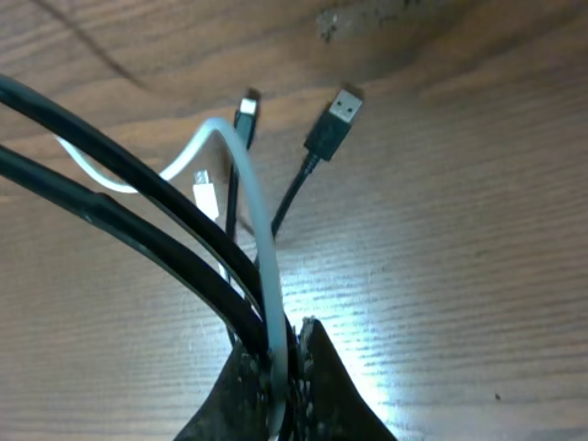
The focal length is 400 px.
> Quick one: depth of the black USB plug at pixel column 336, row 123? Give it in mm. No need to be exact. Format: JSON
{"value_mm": 200}
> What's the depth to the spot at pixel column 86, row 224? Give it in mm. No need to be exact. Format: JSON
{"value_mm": 235}
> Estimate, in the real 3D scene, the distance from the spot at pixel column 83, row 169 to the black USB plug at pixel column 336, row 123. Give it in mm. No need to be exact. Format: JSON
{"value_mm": 148}
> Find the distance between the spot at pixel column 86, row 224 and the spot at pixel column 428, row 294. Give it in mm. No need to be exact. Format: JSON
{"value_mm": 201}
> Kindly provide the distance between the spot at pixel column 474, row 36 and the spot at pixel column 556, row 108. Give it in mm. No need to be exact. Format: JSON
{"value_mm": 50}
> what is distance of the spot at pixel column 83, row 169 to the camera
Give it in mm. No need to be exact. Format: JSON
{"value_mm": 227}
